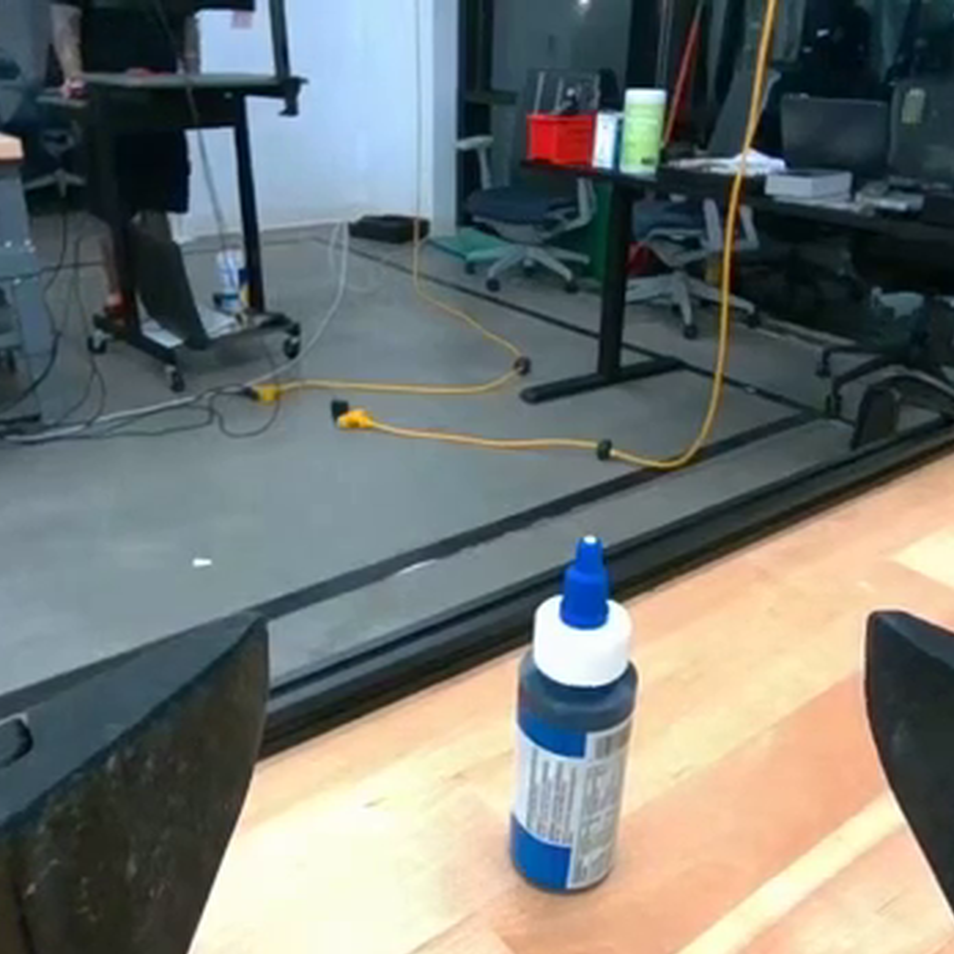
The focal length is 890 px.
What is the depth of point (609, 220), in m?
2.935
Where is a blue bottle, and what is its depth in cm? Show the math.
Pixel: (571, 727)
Opposite edges: (519, 711), (631, 719)
Apparent span = sqrt((631 - 519)^2 + (719 - 711)^2) = 112 px
Physical span: about 3.2 cm
Distance from the camera = focal length * physical span / apparent span = 890 * 3.2 / 112 = 25.4 cm
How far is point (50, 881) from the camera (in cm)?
6.3
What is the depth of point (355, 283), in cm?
411.3
